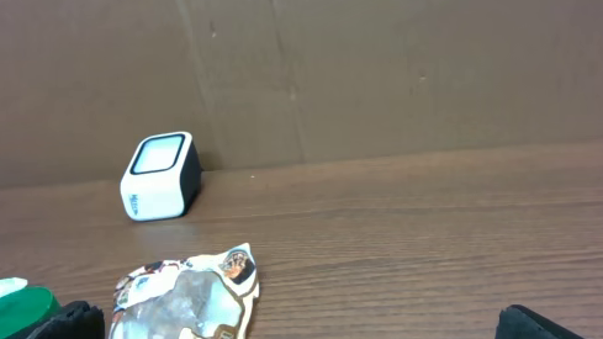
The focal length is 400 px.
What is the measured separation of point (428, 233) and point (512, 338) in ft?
1.12

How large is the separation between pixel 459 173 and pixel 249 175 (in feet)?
1.03

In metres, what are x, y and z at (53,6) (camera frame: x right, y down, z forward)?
(-0.396, -0.260, 0.645)

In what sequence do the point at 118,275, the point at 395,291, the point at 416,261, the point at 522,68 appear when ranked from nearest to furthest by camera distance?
1. the point at 395,291
2. the point at 416,261
3. the point at 118,275
4. the point at 522,68

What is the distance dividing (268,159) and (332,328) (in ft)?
1.27

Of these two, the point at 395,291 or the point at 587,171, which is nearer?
the point at 395,291

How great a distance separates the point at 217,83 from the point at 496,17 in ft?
1.32

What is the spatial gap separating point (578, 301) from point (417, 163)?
0.29 metres

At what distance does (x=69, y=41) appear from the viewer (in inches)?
26.20

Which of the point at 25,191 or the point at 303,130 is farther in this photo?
the point at 25,191

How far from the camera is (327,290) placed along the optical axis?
1.210ft

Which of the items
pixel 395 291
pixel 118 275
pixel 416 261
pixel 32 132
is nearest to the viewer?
pixel 395 291

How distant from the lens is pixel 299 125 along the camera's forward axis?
0.63 metres

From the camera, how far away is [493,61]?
526mm

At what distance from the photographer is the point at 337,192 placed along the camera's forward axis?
0.54 meters

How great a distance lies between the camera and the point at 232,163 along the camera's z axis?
0.69 m

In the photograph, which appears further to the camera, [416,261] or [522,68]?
[522,68]

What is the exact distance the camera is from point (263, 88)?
619mm

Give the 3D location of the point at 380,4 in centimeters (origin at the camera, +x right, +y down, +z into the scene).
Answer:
(10.4, -21.8, 52.9)

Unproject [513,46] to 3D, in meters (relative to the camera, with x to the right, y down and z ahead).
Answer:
(0.274, -0.159, 0.513)

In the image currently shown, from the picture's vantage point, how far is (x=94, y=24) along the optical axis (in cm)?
63.9

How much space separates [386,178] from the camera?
1.803ft

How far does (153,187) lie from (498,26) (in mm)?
498
